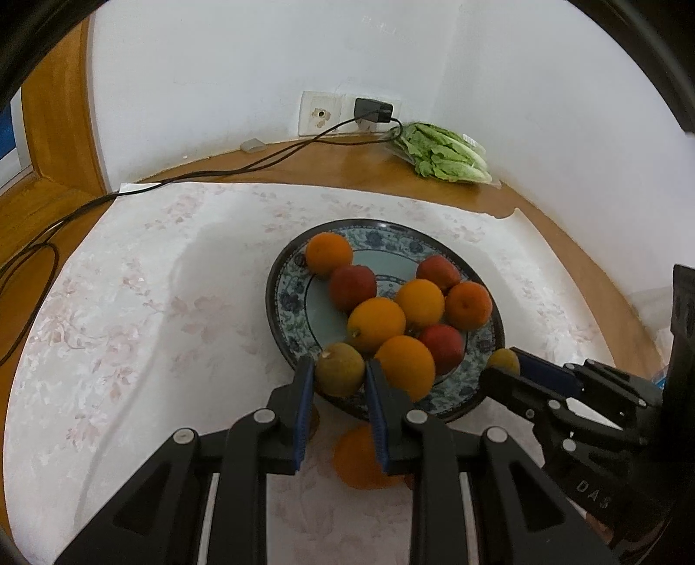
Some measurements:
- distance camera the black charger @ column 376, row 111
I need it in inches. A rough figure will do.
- 15 inches.
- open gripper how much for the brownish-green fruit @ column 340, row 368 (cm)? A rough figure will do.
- Around 2 centimetres across.
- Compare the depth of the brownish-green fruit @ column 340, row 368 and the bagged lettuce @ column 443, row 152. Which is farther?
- The bagged lettuce, it's more distant.
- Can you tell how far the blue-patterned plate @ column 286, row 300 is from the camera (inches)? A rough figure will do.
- Maybe 7 inches.
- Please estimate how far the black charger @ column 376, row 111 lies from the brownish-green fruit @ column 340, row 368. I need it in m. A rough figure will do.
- Approximately 0.45 metres.
